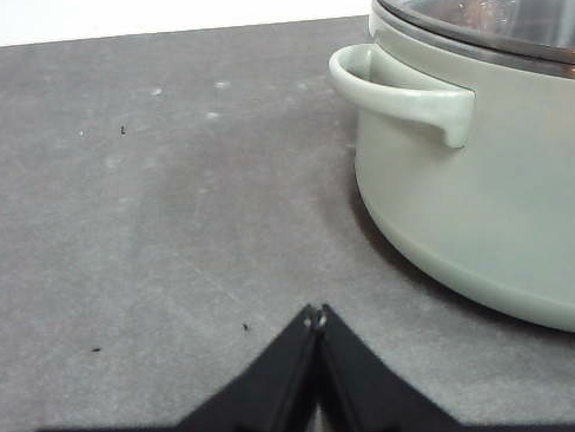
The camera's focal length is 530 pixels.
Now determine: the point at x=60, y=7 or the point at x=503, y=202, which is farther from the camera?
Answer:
point at x=60, y=7
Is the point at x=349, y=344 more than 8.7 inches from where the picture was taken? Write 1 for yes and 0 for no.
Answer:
0
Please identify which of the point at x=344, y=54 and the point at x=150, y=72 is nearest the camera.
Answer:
point at x=344, y=54
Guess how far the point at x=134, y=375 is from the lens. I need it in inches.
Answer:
10.0
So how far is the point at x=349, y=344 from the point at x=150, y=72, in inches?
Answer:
20.9
